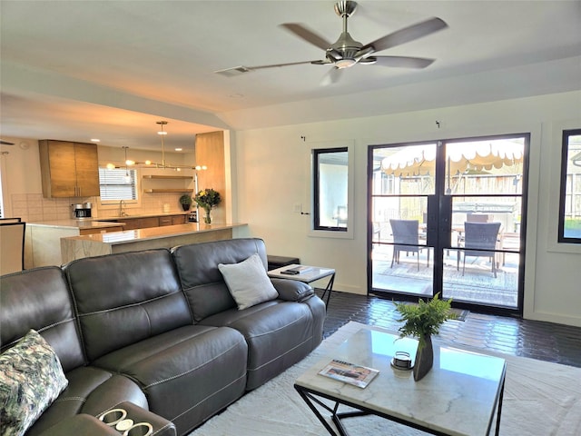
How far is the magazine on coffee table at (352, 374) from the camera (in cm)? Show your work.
Endpoints: (326, 365), (372, 380)
Actual size ≈ 26.4 cm
Size in the image = √((372 - 326)² + (380 - 365)²) = 48 px
Focal length ≈ 350 px
Depth = focal length × actual size / size in the image = 350 × 26.4 / 48 = 192.5 cm
